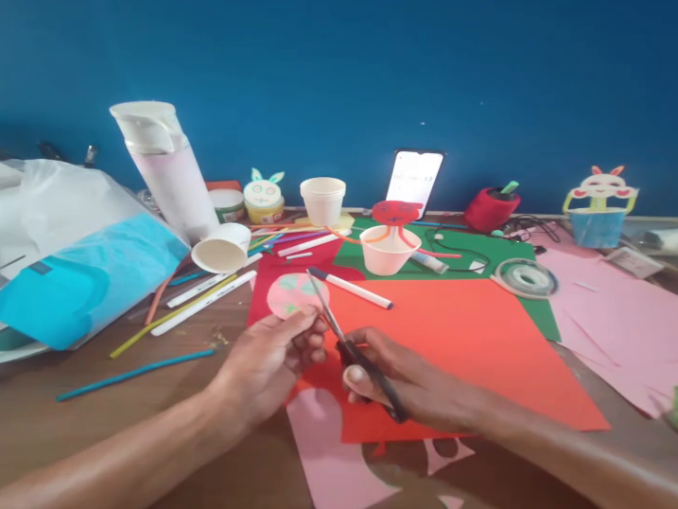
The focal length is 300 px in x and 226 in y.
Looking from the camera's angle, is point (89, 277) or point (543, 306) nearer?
point (89, 277)

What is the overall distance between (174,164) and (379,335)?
328 millimetres

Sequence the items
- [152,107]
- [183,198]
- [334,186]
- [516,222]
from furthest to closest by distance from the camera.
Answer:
1. [516,222]
2. [334,186]
3. [183,198]
4. [152,107]

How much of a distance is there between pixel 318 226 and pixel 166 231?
224 mm

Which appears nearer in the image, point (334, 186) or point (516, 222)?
point (334, 186)

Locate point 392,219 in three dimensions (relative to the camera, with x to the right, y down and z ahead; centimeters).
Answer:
(6.1, -5.4, 33.7)

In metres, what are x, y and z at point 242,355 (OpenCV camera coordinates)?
(-0.075, 0.102, 0.244)

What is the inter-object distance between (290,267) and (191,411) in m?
0.238

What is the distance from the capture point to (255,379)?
0.769ft

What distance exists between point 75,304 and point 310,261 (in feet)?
0.860

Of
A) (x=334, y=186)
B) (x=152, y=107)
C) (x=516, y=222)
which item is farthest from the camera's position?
(x=516, y=222)

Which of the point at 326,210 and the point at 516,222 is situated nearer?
the point at 326,210

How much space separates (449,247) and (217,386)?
1.272ft

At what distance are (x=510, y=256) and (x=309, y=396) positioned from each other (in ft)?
1.225

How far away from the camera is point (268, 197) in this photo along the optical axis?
1.514 feet

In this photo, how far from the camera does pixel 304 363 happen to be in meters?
0.293

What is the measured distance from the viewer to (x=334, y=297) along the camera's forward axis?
0.391 metres

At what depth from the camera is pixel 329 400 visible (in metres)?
0.305

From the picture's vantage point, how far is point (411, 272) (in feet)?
1.414

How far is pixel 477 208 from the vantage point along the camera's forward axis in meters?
0.494

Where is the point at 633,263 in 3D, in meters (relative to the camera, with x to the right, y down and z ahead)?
(0.432, 0.014, 0.449)

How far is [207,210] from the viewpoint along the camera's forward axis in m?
0.417

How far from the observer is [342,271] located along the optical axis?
428mm
